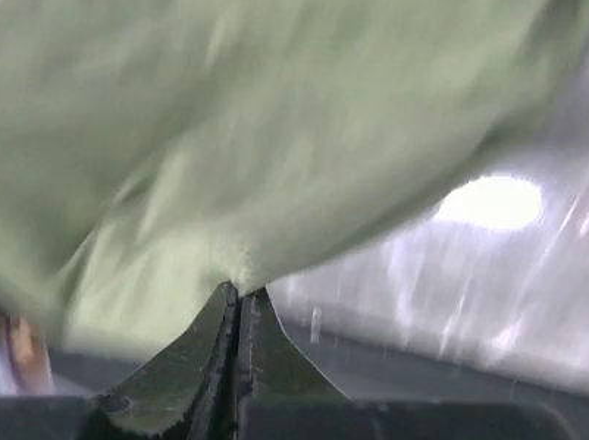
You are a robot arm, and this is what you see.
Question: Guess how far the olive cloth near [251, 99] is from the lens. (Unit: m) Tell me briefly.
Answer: Roughly 0.286 m.

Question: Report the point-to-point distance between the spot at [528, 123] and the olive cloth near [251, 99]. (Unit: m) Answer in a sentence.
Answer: They're about 0.127 m apart.

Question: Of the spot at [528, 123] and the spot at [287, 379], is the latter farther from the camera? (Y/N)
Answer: N.

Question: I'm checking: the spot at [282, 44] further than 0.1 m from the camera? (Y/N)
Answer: Y.

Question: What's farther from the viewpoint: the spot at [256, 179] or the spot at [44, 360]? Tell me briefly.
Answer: The spot at [44, 360].

